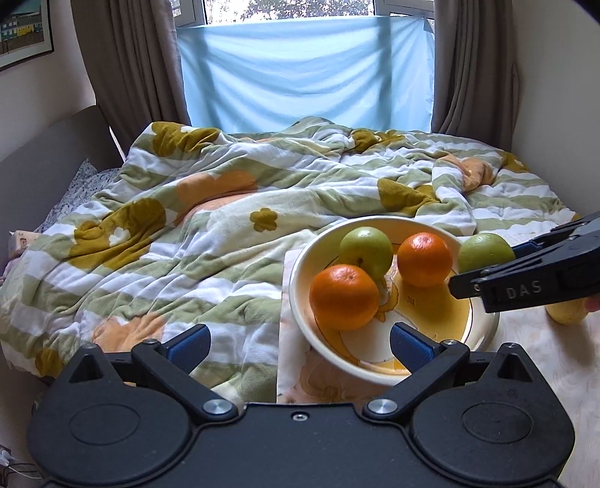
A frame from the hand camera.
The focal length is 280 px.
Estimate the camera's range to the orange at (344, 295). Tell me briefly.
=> Roughly 8.2 inches.
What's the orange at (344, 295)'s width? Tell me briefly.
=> 2.2 inches, roughly.
